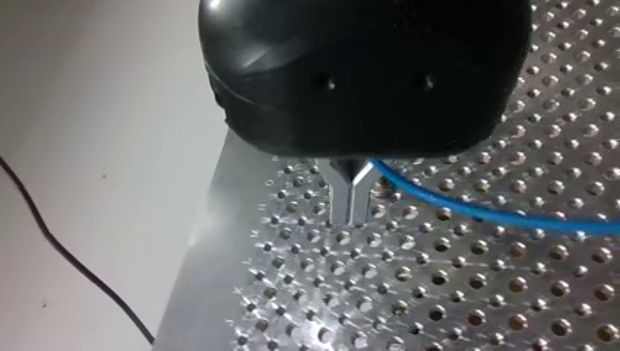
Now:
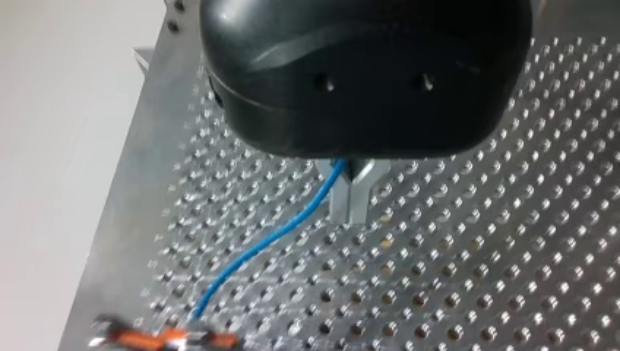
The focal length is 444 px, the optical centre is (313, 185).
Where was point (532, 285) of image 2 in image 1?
out of view
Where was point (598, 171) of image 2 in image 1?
out of view
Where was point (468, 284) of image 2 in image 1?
[605, 91]
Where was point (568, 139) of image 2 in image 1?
out of view
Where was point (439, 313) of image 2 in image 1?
[570, 117]
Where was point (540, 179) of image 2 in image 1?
out of view
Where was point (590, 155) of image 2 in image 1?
out of view
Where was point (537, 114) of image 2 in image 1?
out of view
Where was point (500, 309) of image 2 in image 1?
out of view
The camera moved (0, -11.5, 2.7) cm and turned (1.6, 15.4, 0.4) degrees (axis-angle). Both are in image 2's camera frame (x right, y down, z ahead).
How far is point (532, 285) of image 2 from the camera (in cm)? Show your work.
Same point in image 1: out of view, so can't triangulate
Depth ≈ 28.6 cm
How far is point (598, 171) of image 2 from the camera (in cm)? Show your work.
Same point in image 1: out of view, so can't triangulate
Depth ≈ 32.4 cm
